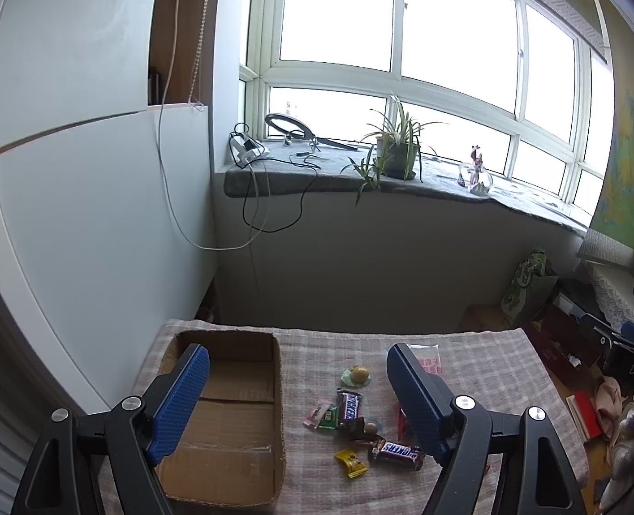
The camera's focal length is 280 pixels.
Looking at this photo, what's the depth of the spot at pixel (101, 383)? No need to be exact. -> It's roughly 11 in from the lens.
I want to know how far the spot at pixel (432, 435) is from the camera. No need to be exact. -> About 3 in.
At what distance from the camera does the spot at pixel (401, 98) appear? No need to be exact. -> Around 50 in.
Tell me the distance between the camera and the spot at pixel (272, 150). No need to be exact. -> 41 in, roughly.
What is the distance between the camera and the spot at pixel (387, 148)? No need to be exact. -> It's about 28 in away.
